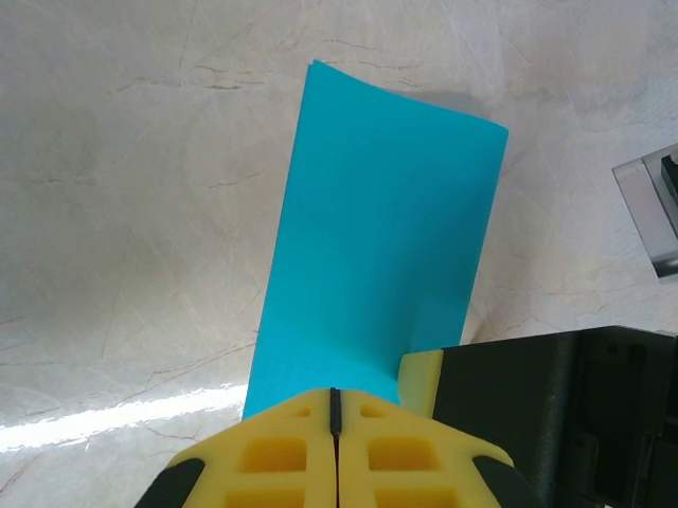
1. Hey, which is nearer the camera, the surface at (666, 304) or the surface at (506, 345)? Use a full sentence.
Of the surface at (666, 304) and the surface at (506, 345), the lower depth value goes to the surface at (506, 345).
2. What depth would a depth sensor at the camera report for the surface at (558, 125) in cm? Use a full sentence.
Along the camera's viewing axis, the surface at (558, 125) is 21.9 centimeters out.
3. How far off is the surface at (61, 445) from whoever took this picture in cm? Use a full sentence.
The distance between the camera and the surface at (61, 445) comes out to 11.1 centimeters.
4. Are the camera and the surface at (219, 187) separated by more than 6.8 centimeters?
Yes.
5. From where this photo was taken, how far away is the surface at (626, 365) in cm? Use a full sentence.
The distance between the lens and the surface at (626, 365) is 10.5 centimeters.
6. What's the camera's distance to the surface at (210, 260) in cm? Use a full sentence.
The range from the camera to the surface at (210, 260) is 12.5 centimeters.
7. Now find how far the surface at (626, 365) is from the surface at (558, 125). Report lengths in cm. Use a full sentence.
The distance of the surface at (558, 125) from the surface at (626, 365) is about 15.7 centimeters.
